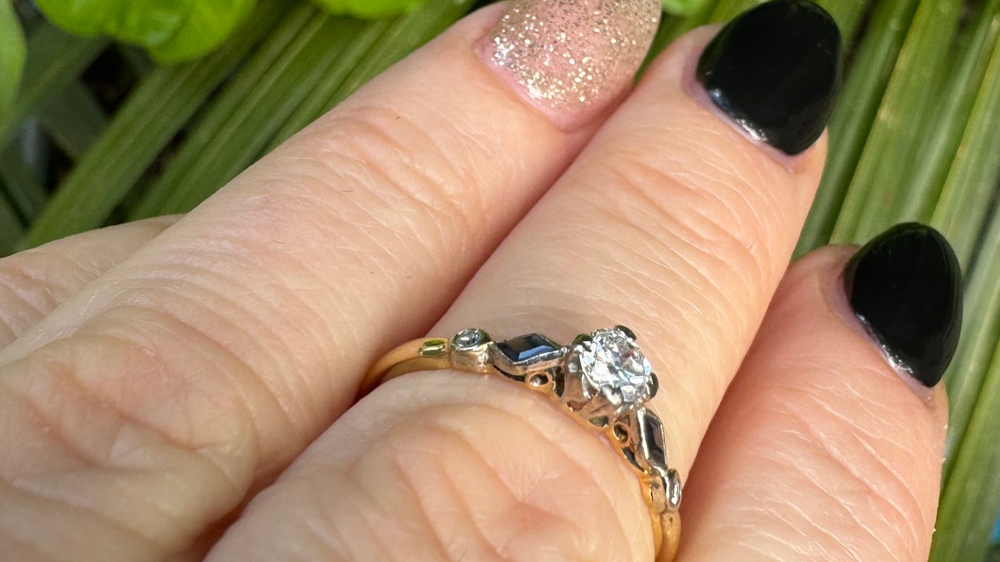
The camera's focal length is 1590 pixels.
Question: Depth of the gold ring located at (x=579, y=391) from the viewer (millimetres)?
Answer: It's about 97 millimetres away.

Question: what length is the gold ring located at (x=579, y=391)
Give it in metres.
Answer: Probably 0.019 metres.

